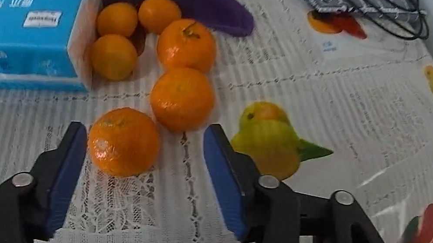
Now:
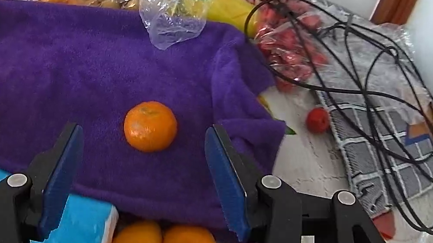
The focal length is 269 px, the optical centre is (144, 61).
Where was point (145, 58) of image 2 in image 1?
out of view
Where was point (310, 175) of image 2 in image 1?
out of view
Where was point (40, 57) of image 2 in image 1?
out of view
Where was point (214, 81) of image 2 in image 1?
out of view
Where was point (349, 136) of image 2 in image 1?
out of view
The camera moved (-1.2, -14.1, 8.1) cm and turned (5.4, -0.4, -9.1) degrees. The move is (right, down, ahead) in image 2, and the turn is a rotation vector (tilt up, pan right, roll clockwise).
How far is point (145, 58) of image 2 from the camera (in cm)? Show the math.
Same point in image 1: out of view, so can't triangulate
Depth: about 29.7 cm
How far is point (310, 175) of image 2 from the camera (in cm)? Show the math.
Same point in image 1: out of view, so can't triangulate
Depth: about 19.6 cm
